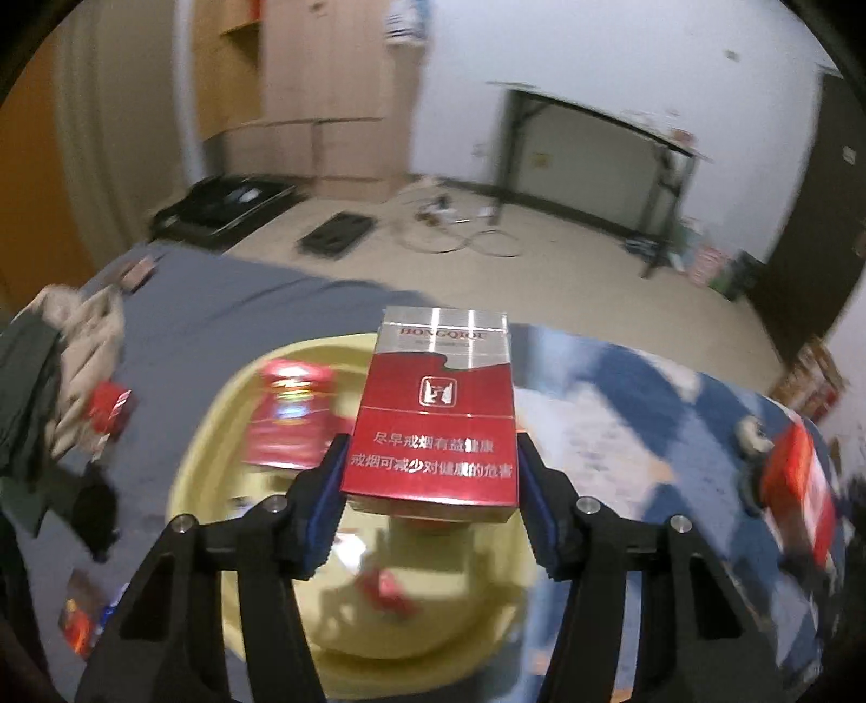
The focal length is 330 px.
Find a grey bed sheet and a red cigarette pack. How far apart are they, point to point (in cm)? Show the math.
Grey bed sheet: at (209, 313), depth: about 32.4 cm
Red cigarette pack: at (434, 440), depth: about 10.3 cm
Gap in the image plane: about 26.6 cm
Depth gap = 32.4 - 10.3 = 22.1 cm
Distance = sqrt(gap in the image plane^2 + depth gap^2) = sqrt(26.6^2 + 22.1^2) = 34.6 cm
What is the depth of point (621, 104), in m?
1.120
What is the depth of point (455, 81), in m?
1.312
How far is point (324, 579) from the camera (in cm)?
18.9
